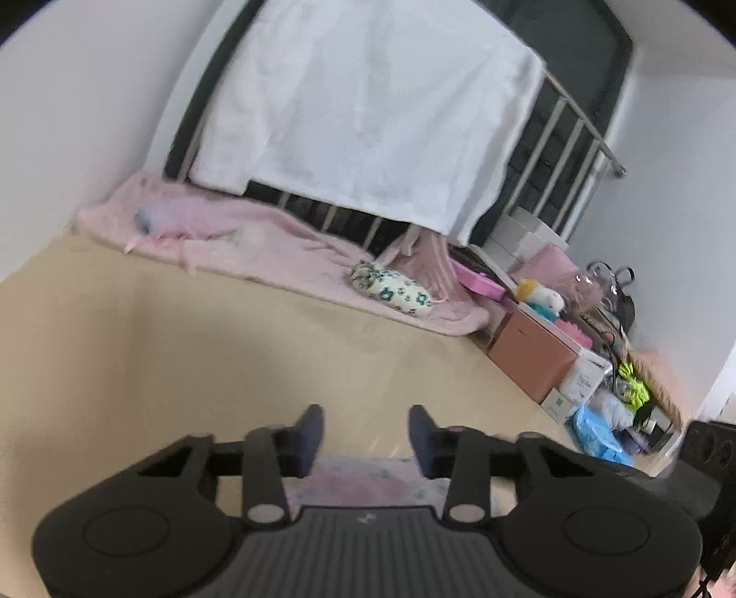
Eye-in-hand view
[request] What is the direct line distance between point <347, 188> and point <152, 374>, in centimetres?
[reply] 66 cm
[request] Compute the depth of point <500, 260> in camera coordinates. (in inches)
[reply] 37 in
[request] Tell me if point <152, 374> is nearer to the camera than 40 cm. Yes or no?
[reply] yes
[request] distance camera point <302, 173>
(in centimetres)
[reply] 72 cm
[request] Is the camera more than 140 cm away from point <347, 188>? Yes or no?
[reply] no
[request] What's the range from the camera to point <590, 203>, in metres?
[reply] 1.17 m
